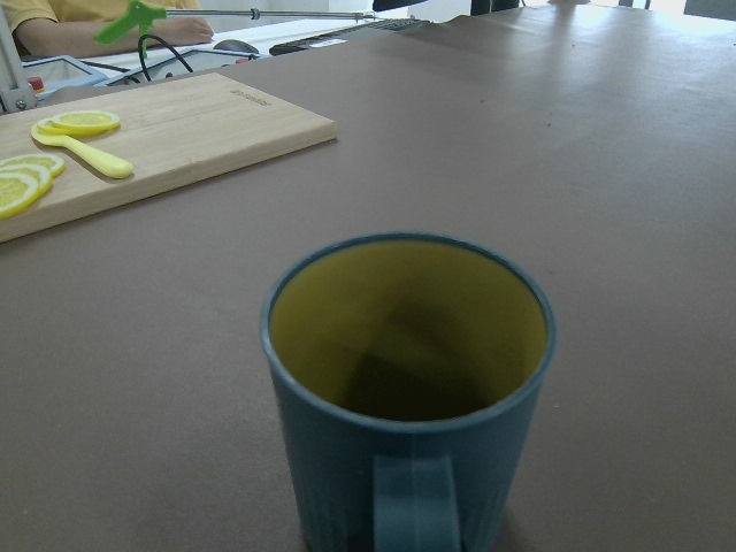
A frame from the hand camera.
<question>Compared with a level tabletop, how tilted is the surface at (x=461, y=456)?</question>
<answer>about 88°</answer>
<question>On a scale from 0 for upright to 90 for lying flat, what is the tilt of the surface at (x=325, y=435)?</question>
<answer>about 1°</answer>
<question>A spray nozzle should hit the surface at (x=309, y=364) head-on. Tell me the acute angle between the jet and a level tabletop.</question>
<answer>about 5°</answer>
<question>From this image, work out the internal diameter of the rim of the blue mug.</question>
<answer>about 7.4cm</answer>
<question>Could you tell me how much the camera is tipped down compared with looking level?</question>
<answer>about 35°</answer>
